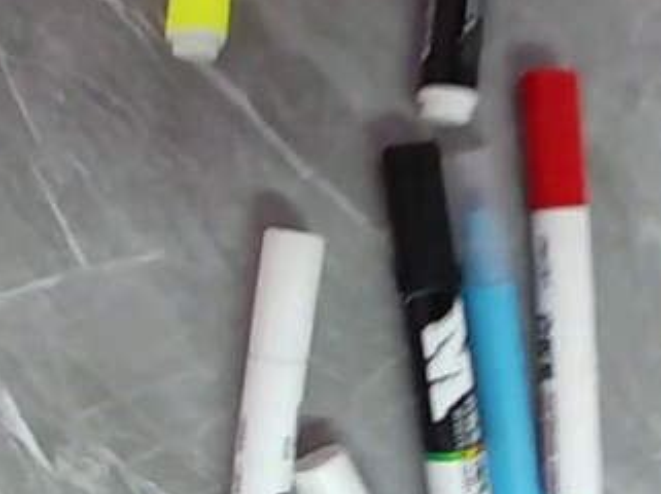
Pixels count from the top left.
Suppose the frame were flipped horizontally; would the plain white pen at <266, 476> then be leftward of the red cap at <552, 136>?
no
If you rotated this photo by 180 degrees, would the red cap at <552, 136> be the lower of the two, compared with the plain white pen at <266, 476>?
yes
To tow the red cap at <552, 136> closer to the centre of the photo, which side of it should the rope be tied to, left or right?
left
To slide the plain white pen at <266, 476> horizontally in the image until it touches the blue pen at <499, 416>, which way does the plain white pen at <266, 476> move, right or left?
right
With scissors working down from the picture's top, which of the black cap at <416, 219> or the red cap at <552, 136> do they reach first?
the red cap
